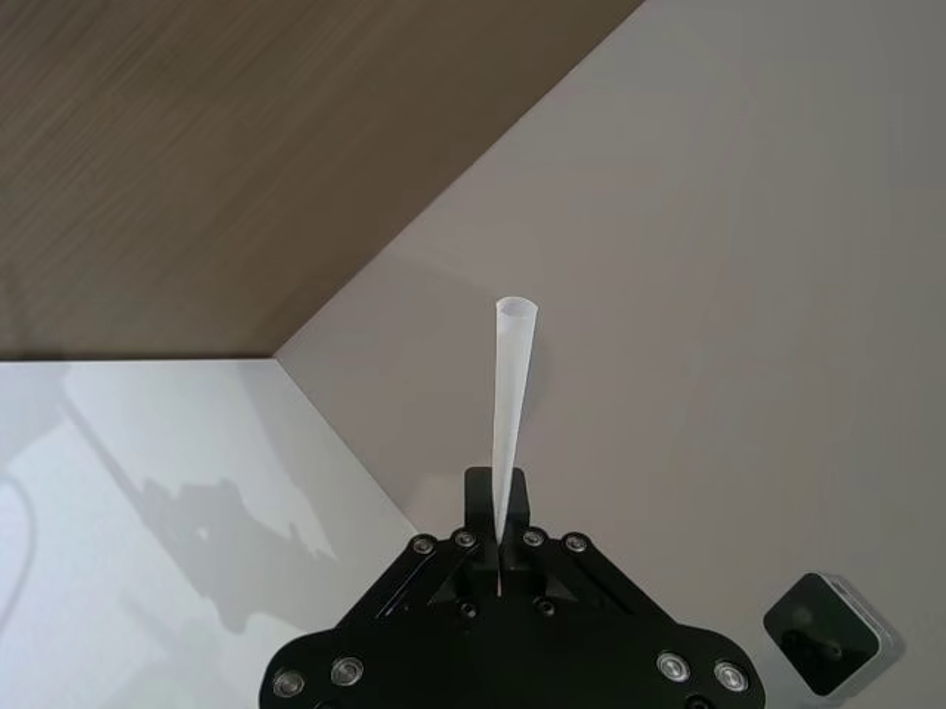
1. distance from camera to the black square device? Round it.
26 cm
